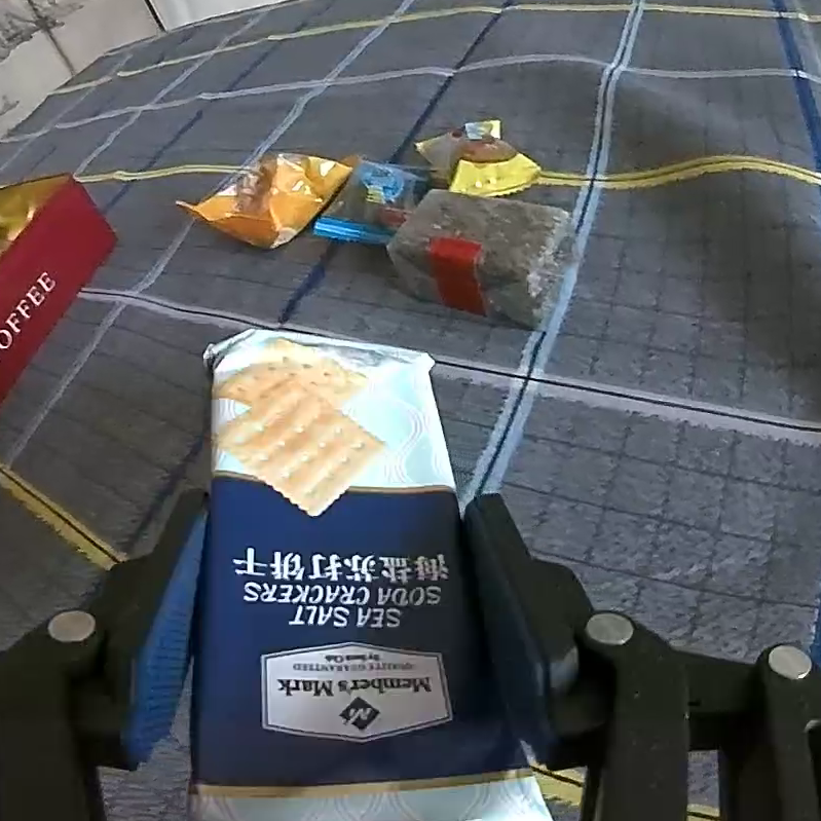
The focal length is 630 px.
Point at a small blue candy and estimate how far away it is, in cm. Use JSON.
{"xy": [378, 190], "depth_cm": 25.9}
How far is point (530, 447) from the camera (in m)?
0.176
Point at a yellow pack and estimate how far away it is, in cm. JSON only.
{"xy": [478, 155], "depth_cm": 25.1}
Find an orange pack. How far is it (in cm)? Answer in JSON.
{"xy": [273, 198], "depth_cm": 26.4}
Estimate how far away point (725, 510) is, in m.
0.139
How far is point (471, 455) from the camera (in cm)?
18.2
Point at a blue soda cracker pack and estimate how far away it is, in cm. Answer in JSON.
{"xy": [339, 603], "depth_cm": 9.7}
